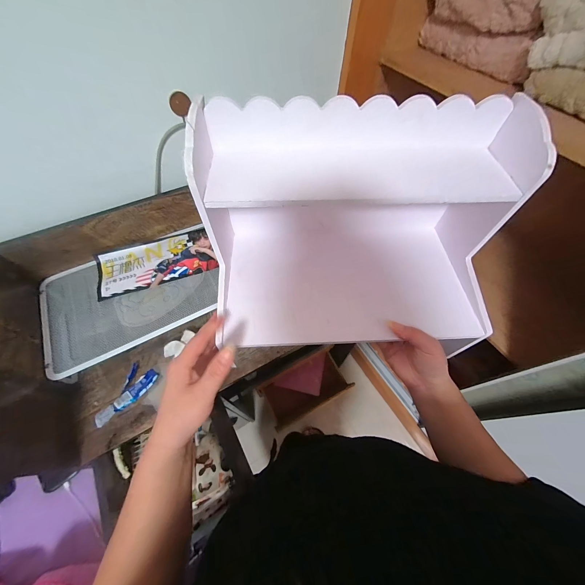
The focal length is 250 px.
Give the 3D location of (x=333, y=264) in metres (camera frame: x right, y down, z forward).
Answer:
(0.069, -0.048, 0.426)

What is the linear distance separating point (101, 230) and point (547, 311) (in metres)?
1.24

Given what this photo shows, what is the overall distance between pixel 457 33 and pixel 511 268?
669mm

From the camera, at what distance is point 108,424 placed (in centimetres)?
52.0

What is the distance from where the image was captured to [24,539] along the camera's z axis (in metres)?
0.59

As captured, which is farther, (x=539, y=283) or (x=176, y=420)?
(x=539, y=283)

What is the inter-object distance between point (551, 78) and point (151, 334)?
3.133 ft

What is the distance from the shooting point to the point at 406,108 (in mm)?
281

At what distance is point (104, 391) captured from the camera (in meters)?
0.56

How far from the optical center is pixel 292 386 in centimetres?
116.3

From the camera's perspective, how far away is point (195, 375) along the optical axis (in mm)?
277

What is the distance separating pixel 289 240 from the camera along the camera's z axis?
412mm

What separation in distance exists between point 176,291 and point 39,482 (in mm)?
608

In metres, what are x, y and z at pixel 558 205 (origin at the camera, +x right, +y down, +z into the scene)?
(0.669, -0.218, 0.626)

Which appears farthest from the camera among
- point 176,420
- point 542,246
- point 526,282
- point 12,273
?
point 526,282

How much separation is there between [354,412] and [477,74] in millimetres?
1331

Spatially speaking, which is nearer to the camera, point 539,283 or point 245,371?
point 245,371

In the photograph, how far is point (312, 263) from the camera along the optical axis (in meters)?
0.42

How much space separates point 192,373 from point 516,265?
1023 mm

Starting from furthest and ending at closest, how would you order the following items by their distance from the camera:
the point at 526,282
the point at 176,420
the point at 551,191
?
the point at 526,282, the point at 551,191, the point at 176,420

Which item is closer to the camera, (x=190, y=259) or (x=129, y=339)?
(x=129, y=339)

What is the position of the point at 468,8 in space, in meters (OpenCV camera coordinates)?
(0.377, -0.607, 0.532)

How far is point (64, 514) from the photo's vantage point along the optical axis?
62.0cm
